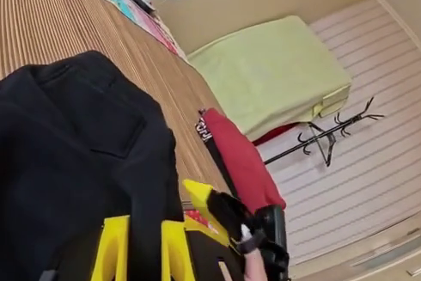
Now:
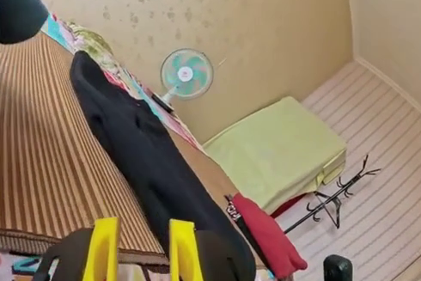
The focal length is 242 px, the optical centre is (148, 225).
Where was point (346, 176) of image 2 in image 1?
[346, 114]
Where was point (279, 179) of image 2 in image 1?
[271, 101]
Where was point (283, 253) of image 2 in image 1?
[259, 187]
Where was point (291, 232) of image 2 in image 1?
[276, 161]
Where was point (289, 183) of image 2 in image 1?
[283, 108]
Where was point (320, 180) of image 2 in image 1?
[316, 111]
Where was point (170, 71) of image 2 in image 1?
out of view
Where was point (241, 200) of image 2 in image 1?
[216, 118]
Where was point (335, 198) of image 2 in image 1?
[330, 134]
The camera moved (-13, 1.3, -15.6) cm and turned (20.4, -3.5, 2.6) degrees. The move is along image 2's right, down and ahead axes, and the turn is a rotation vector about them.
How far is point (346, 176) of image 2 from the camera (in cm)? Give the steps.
Same point in image 1: (346, 114)
Lens distortion: too large to triangulate
Depth by eye ≈ 215.0 cm
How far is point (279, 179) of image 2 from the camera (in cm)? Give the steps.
Same point in image 1: (271, 101)
Lens distortion: too large to triangulate
Depth by eye ≈ 219.9 cm
